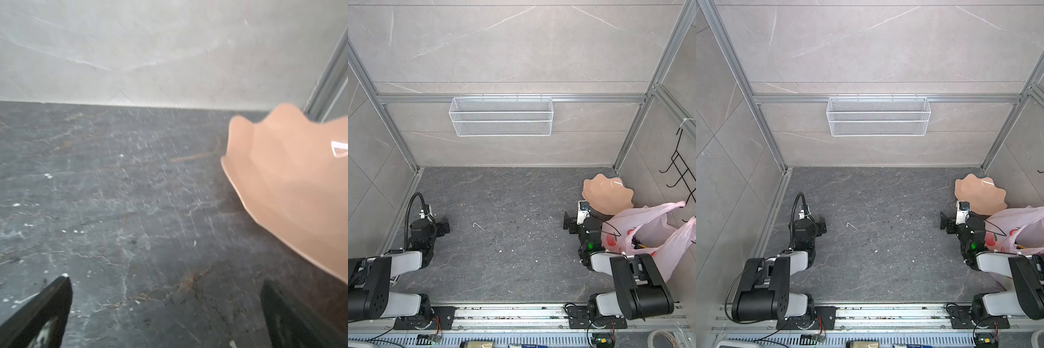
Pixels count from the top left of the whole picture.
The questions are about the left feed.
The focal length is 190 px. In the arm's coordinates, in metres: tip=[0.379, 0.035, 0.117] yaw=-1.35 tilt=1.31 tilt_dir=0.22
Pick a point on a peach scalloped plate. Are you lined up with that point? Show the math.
Peach scalloped plate: at (337, 211)
Going straight down, the gripper lands at: (161, 336)
Offset right in the image ≈ 0.216 m
Offset up in the image ≈ 0.114 m
Image right, in the arm's axes = (cos(yaw), sin(yaw)) = (cos(-1.35), sin(-1.35)) = (0.219, -0.976)
Image up, in the arm's axes = (-sin(yaw), cos(yaw)) = (0.976, 0.219)
Move = offset right × image right + offset up × image up = 0.216 × (0.219, -0.976) + 0.114 × (0.976, 0.219) = (0.159, -0.186) m
Goal = tip + move = (0.379, 0.035) + (0.159, -0.186) = (0.538, -0.151) m
Distance to move = √(0.159² + (-0.186)²) = 0.245 m
Lined up (within 0.02 m)? 0.245 ≥ 0.02, so no
